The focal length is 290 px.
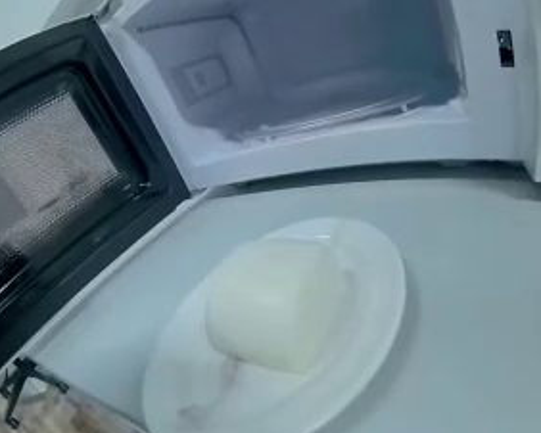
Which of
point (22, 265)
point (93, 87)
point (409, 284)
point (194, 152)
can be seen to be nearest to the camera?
point (409, 284)

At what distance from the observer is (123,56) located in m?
0.287

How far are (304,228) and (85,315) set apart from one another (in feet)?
0.737

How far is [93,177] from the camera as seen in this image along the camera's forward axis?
274 mm

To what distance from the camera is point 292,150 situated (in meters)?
0.292

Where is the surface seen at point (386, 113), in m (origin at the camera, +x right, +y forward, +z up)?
(0.105, 0.275, 0.096)

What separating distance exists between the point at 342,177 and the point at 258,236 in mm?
110

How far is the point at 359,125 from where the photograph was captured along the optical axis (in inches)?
10.51

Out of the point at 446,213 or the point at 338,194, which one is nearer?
the point at 446,213

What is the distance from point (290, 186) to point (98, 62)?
0.236m

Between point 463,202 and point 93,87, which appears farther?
point 93,87

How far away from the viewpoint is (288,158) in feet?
0.975

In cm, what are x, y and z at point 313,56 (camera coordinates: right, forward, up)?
(7.4, 48.0, 25.8)

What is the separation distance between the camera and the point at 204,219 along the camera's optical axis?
32.8 centimetres

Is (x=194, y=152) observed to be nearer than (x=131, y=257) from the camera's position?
No

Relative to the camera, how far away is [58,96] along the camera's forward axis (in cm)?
24.4

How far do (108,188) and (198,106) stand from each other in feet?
0.592

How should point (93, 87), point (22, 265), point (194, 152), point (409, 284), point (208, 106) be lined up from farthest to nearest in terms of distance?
1. point (208, 106)
2. point (194, 152)
3. point (93, 87)
4. point (22, 265)
5. point (409, 284)

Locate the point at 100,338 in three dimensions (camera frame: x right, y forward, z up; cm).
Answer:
(-14.3, 20.1, -9.6)

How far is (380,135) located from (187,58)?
0.282 m

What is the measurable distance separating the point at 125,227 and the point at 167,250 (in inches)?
2.03

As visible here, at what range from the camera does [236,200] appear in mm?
344

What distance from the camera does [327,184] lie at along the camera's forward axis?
0.302 metres
